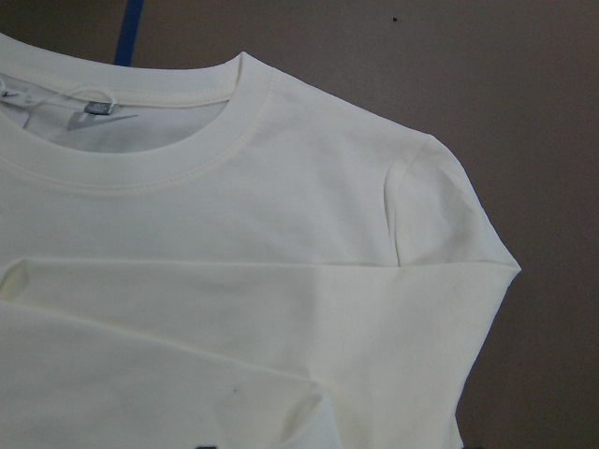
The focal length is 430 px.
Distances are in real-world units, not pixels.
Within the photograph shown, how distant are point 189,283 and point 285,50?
17.5cm

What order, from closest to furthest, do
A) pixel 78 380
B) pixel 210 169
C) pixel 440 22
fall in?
1. pixel 78 380
2. pixel 210 169
3. pixel 440 22

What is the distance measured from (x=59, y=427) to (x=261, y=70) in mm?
236

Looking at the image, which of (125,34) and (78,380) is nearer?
(78,380)

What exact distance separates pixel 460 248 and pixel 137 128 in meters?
0.212

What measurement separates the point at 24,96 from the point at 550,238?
35.0cm

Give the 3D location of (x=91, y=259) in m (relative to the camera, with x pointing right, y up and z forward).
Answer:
(-0.114, -0.020, 0.235)

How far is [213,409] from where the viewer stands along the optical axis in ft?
0.734

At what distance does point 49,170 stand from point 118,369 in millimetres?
118

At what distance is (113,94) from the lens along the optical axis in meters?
0.267

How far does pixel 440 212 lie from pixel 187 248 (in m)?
0.161

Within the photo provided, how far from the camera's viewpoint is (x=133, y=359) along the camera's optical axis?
0.223m

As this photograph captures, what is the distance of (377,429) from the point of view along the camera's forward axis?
23.6 cm

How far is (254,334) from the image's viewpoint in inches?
9.43

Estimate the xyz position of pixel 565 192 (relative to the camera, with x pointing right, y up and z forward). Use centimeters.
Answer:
(19.2, 2.2, 31.3)

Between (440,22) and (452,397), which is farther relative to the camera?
(440,22)

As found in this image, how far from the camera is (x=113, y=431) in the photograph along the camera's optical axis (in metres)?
0.212

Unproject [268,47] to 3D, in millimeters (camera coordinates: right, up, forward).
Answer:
(-23, 122, 301)

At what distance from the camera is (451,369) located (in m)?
0.234

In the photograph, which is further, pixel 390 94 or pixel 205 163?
pixel 390 94

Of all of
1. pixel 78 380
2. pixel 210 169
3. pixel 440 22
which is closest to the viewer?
pixel 78 380

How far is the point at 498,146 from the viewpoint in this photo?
31.4 centimetres

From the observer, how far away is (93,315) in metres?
0.226
